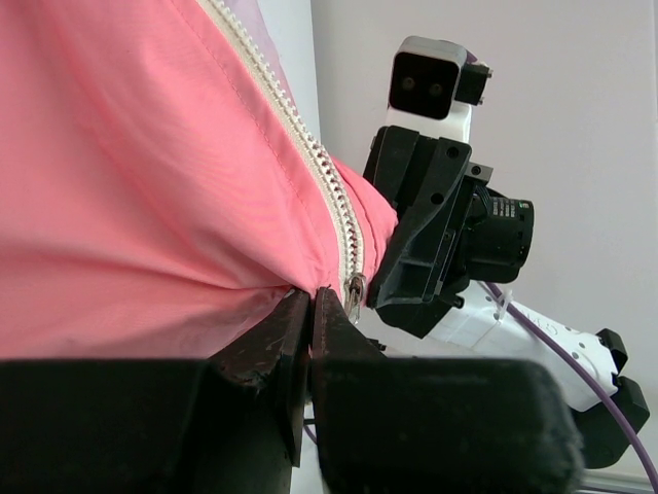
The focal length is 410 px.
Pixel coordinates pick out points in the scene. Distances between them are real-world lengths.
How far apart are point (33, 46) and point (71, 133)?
26mm

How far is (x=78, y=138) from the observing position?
13.0 cm

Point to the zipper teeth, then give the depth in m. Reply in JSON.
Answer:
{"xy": [334, 201], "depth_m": 0.147}

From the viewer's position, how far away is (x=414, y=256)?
0.784 feet

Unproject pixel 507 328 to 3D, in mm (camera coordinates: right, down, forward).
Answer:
(164, 72, 370)

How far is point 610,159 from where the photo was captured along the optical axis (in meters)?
0.647

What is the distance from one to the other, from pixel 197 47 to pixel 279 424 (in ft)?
0.369

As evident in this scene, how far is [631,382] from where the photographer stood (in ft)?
1.231

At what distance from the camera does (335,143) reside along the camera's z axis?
0.829 meters

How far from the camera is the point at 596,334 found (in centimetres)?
42.2

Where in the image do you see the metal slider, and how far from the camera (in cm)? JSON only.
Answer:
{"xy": [354, 291], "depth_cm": 16.7}

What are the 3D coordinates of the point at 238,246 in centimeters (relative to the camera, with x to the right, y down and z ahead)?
(-2.9, -0.1, 12.7)

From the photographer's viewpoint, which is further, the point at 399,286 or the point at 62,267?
the point at 399,286

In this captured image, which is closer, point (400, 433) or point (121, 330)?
point (400, 433)

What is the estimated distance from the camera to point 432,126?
269 millimetres

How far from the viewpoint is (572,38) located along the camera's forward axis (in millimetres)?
656

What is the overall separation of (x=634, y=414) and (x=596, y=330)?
0.354m

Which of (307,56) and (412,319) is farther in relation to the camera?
(307,56)

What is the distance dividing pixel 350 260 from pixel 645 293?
2.296 feet
